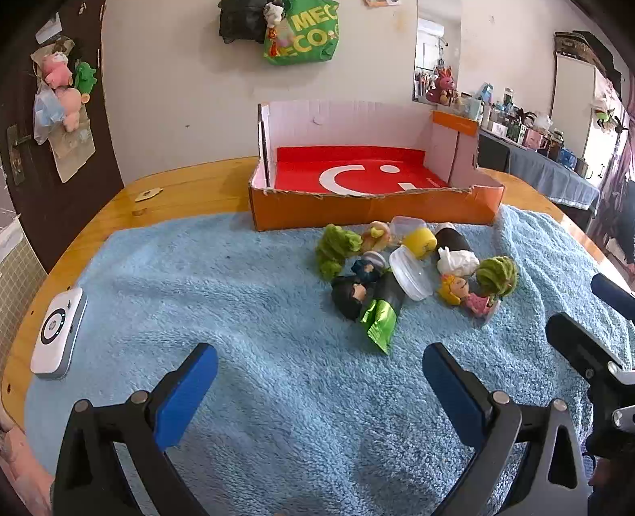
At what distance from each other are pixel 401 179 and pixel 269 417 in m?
0.335

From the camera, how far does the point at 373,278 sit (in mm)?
167

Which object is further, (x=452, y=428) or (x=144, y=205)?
(x=144, y=205)

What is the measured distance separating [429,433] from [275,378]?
8.9 centimetres

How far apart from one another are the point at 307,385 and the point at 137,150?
5.180ft

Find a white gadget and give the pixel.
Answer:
(57, 333)

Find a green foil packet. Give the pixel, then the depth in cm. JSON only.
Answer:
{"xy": [380, 319], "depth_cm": 13.2}

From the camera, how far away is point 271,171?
33.1 cm

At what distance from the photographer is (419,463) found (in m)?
0.081

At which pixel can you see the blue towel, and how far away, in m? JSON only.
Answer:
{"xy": [223, 285], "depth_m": 0.175}

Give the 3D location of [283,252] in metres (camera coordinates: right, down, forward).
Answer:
(-0.028, -0.004, 0.204)

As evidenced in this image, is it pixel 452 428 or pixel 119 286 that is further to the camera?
pixel 119 286

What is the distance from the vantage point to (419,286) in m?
0.156

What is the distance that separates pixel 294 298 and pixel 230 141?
4.176 ft

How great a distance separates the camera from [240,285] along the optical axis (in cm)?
17.5

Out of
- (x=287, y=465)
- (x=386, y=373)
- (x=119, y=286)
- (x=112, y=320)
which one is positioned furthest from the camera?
(x=119, y=286)

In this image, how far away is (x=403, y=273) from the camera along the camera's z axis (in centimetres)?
15.7

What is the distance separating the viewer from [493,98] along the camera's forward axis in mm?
1005

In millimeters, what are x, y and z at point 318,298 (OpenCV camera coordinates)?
(1, 28, 166)

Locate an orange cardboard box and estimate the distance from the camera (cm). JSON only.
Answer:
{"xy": [371, 206], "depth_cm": 21.0}

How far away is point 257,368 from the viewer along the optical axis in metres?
0.124
